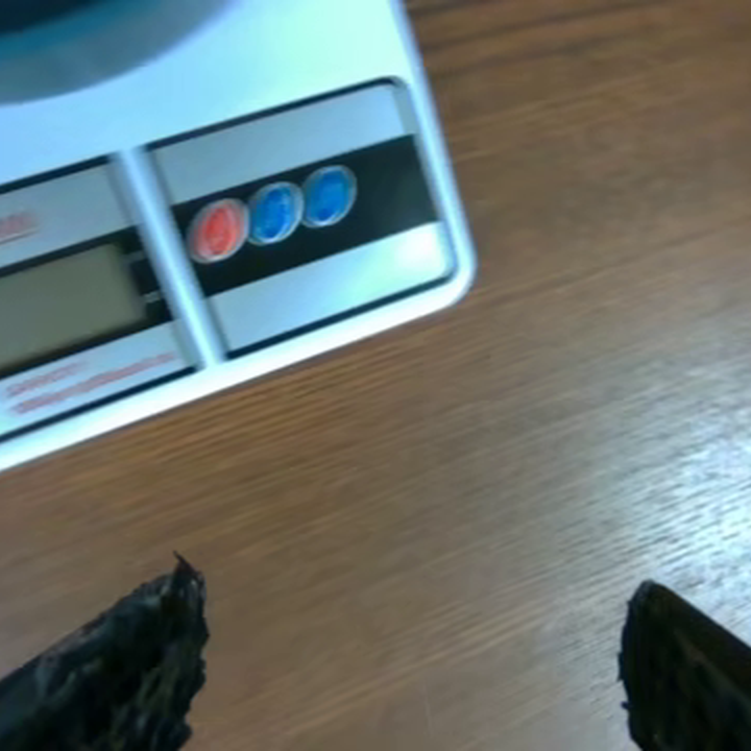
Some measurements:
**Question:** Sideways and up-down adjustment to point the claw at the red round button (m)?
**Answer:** left 0.051; up 0.029

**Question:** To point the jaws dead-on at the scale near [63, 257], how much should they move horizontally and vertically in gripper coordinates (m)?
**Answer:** left 0.086; up 0.027

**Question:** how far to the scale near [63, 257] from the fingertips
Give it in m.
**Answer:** 0.125

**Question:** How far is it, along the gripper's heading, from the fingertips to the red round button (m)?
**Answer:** 0.098

